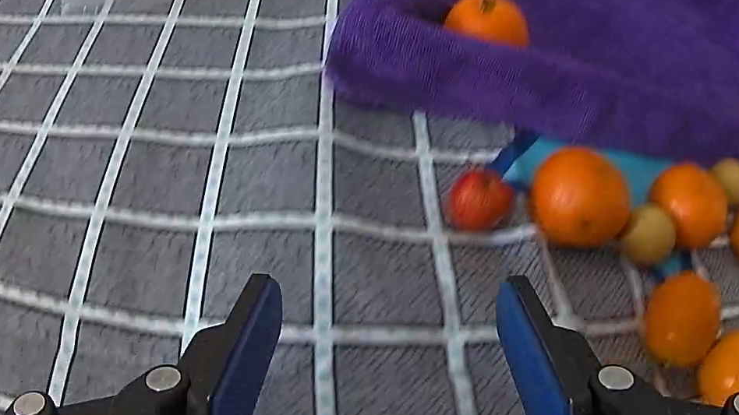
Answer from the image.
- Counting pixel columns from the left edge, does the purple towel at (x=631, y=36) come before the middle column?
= no
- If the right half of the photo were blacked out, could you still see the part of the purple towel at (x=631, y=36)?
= no
